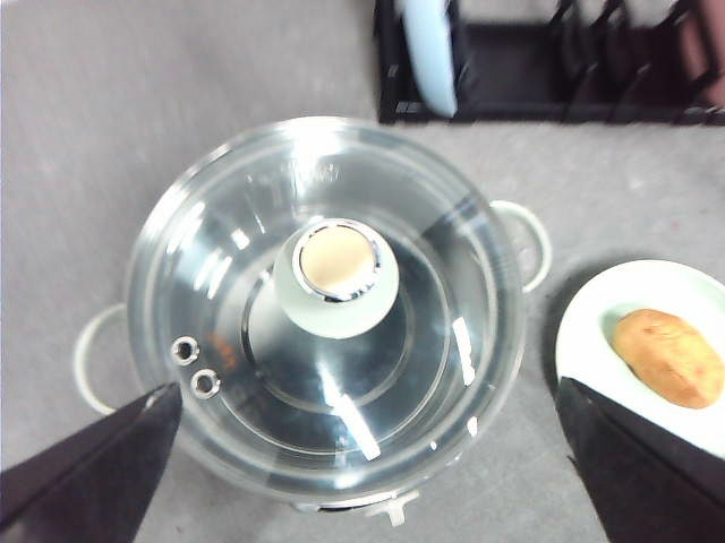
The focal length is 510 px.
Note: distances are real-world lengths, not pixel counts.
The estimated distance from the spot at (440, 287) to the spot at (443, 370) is 7.6 cm.
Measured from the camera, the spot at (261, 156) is 34.0 cm away.
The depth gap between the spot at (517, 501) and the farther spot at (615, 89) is 10.1 cm.
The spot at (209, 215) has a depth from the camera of 33.8 cm.
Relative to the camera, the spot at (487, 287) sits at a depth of 34.7 cm.
